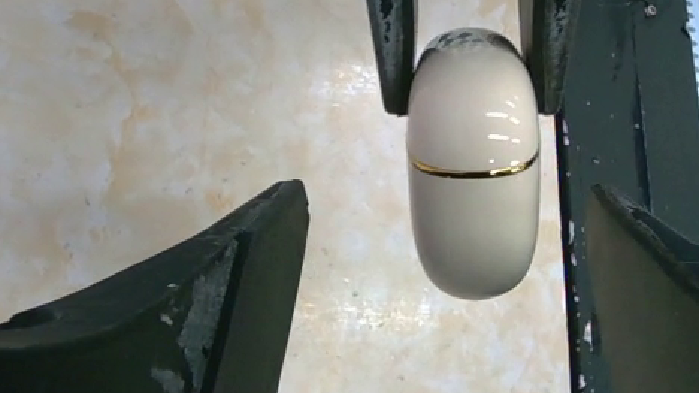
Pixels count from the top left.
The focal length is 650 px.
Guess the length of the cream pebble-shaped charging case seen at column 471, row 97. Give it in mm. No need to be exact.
46
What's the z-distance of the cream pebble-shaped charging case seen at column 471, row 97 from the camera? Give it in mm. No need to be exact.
105
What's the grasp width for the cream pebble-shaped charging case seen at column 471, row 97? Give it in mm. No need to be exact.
20
